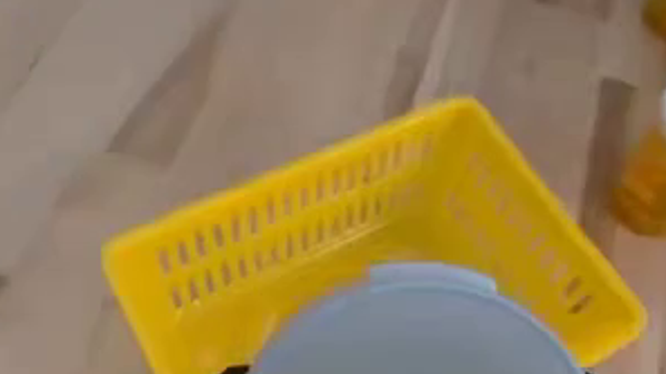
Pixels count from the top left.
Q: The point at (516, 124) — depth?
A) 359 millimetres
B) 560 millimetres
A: A) 359 millimetres
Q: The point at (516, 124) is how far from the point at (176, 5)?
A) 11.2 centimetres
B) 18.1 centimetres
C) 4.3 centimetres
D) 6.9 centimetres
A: B) 18.1 centimetres
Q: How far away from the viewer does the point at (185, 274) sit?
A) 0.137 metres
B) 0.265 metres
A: B) 0.265 metres
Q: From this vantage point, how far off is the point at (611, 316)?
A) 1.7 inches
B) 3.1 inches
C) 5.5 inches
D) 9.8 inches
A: D) 9.8 inches
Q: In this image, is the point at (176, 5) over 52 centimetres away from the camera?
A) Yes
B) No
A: B) No
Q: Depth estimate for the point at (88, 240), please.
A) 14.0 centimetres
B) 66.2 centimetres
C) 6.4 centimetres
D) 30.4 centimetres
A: D) 30.4 centimetres
